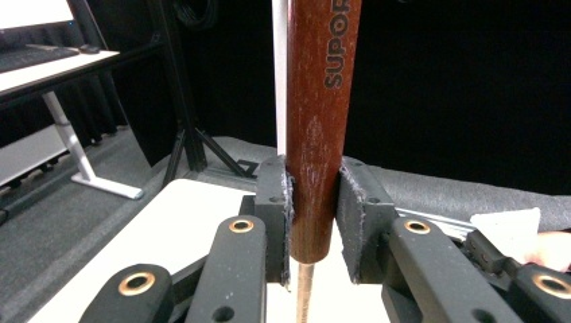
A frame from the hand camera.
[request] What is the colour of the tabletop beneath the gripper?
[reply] The tabletop is white.
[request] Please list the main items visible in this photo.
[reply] Wooden handle, gripper, tabletop, desk, keyboard, dark curtain
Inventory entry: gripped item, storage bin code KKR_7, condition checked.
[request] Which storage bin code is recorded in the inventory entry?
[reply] The recorded storage bin code is KKR_7.
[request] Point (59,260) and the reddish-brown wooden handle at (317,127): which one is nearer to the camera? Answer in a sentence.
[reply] Looking at point (59,260) and the reddish-brown wooden handle at (317,127), the camera sits closer to the reddish-brown wooden handle at (317,127).
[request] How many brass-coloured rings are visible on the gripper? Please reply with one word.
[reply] Four
